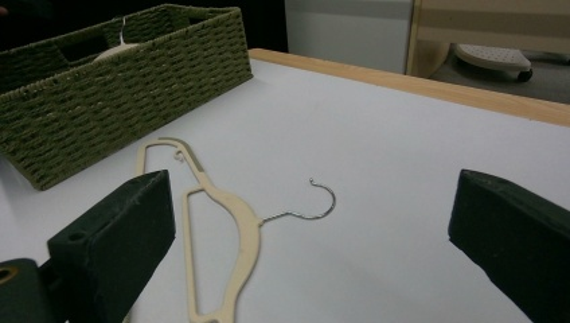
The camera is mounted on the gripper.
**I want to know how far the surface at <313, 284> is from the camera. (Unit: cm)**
22.9 cm

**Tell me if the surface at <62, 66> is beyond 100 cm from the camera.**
no

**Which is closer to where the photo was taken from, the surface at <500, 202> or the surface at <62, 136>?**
the surface at <500, 202>

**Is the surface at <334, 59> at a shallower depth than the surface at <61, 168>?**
no

